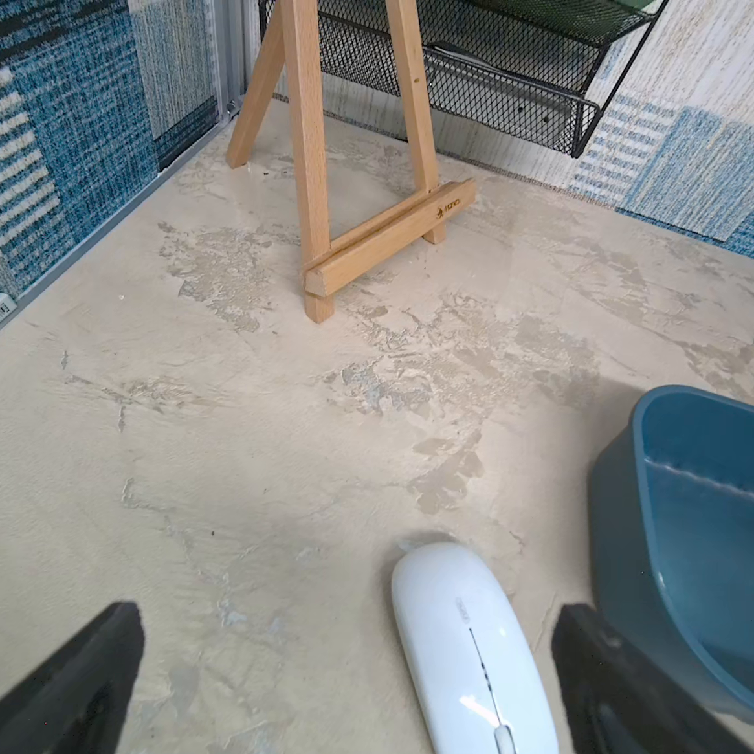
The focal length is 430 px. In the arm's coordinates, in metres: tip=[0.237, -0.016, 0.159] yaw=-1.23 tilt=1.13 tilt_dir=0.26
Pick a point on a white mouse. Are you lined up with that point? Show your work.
White mouse: at (470, 659)
Going straight down, the gripper lands at: (302, 683)
Error right in the picture ≈ 0.075 m
Error up in the picture ≈ 0.007 m
Picture right, in the arm's axes = (cos(yaw), sin(yaw)) = (cos(-1.23), sin(-1.23)) = (0.334, -0.942)
Picture up, in the arm's axes = (-sin(yaw), cos(yaw)) = (0.942, 0.334)
Move = error right * picture right + error up * picture up = 0.075 * (0.334, -0.942) + 0.007 * (0.942, 0.334) = (0.032, -0.068) m
Goal = tip + move = (0.237, -0.016) + (0.032, -0.068) = (0.269, -0.084) m
Length of the move = sqrt(0.032^2 + (-0.068)^2) = 0.075 m
Lined up (within 0.02 m)? 0.075 >= 0.02, so no
